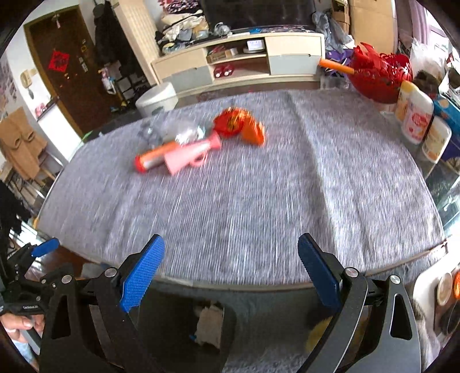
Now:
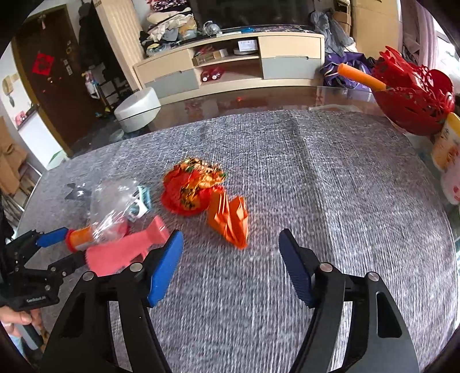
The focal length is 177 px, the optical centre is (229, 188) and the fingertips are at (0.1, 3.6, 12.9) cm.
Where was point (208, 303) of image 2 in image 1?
[245, 171]
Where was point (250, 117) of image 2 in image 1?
[261, 94]
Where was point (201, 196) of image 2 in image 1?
[239, 122]
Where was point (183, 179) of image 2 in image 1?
[228, 115]
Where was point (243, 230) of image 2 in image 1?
[263, 136]
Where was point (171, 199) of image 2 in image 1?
[218, 129]
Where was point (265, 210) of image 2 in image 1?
[273, 131]
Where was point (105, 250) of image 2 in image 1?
[180, 151]
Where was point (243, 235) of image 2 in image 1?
[263, 138]
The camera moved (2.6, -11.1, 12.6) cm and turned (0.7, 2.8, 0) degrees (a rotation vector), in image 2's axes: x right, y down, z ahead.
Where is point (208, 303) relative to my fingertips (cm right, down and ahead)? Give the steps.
In image 1: (245, 171)
Lens distortion: too large to triangulate
Depth ~ 11.7 cm
Right of the camera ~ -1.7 cm
Down from the camera ~ 9.1 cm
From the fingertips = (right, down, depth) - fingertips = (-1.7, 9.1, 11.7) - (0.1, 3.6, 12.9) = (-1.8, 5.5, -1.2) cm
Between the fingers? no
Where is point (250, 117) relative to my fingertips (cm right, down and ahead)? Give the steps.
In image 1: (261, 94)
Lens distortion: too large to triangulate
Depth ~ 25.5 cm
Right of the camera ~ 3.2 cm
Down from the camera ~ -10.9 cm
From the fingertips = (right, down, depth) - fingertips = (3.2, -10.9, 25.5) - (0.1, 3.6, 12.9) = (3.1, -14.5, 12.6) cm
Between the fingers? no
